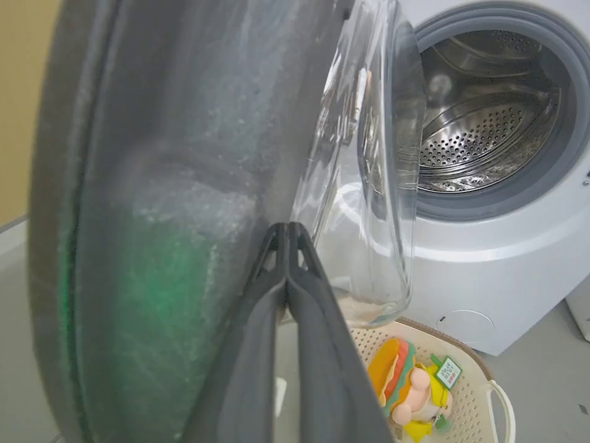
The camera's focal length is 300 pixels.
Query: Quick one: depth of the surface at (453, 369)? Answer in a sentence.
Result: It's roughly 54.6 centimetres from the lens.
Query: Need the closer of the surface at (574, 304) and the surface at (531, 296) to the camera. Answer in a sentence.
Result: The surface at (531, 296) is nearer.
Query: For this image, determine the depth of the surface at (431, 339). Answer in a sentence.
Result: That's 56.4 centimetres.
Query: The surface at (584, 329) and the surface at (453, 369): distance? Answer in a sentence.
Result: They're about 57.2 centimetres apart.
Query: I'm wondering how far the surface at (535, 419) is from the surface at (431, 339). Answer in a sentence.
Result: That's roughly 32.3 centimetres.
